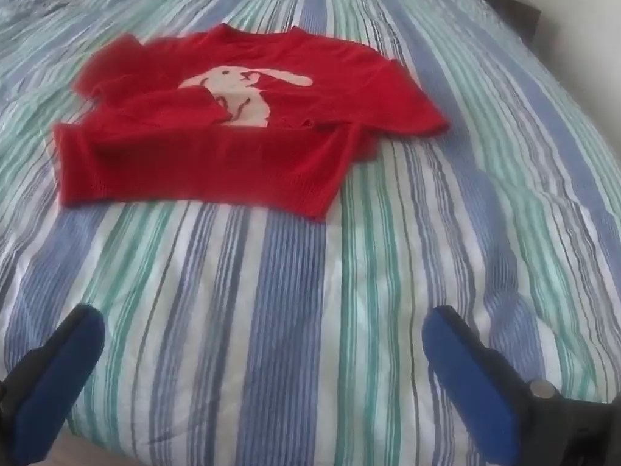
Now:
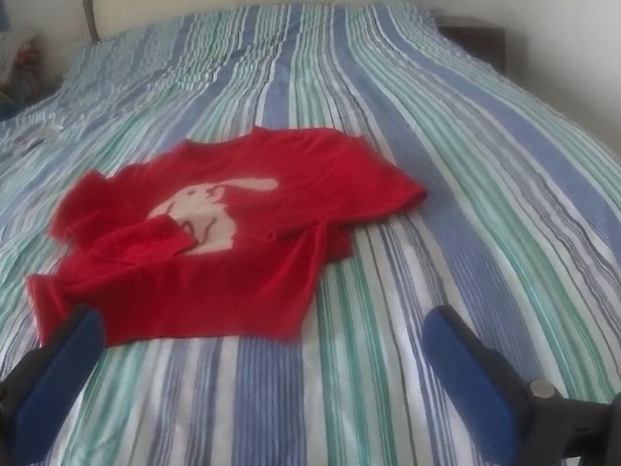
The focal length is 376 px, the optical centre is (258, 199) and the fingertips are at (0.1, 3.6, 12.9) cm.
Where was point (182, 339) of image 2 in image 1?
[210, 203]
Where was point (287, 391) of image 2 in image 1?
[310, 267]
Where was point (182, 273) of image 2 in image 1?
[216, 141]
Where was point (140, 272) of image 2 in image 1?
[173, 134]
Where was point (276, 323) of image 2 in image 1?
[305, 202]
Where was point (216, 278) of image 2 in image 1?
[250, 151]
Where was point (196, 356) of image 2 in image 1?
[224, 220]
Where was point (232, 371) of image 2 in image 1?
[260, 240]
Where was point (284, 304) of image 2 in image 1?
[313, 187]
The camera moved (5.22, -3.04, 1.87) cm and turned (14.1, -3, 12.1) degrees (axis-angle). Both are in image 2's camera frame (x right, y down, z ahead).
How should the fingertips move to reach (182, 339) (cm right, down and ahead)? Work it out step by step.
Same point in image 1: (210, 203)
Lens distortion: too large to triangulate
Estimated depth: about 31.2 cm
Right of the camera: about -6.8 cm
Down from the camera: about 12.4 cm
Offset = (right, down, depth) - fingertips = (-6.8, 12.4, 31.2) - (0.1, 3.6, 12.9) = (-6.9, 8.8, 18.3) cm
Is that point where the fingertips would close? no
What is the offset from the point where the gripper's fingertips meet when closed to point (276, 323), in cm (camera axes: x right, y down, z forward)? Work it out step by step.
Same point in image 1: (305, 202)
Lens distortion: small
With the camera's turn undone = (305, 202) rotated by (-14.1, 3, -12.1) degrees = (336, 284)
Disparity in x = 336 - 276 = 60 px
Pixels from centre = 336 - 258 = 78 px
Depth = (focal length * move right - pixels from centre * move ahead) / disparity = (376 * 5.22 - 78 * 1.87) / 60 = (1962.72 - 145.86) / 60 = 1816.86 / 60 = 30.3 cm
Right of the camera: about 1.5 cm
Down from the camera: about 10.4 cm
Offset = (right, down, depth) - fingertips = (1.5, 10.4, 30.3) - (0.1, 3.6, 12.9) = (1.4, 6.8, 17.4) cm
Is that point where the fingertips would close? no
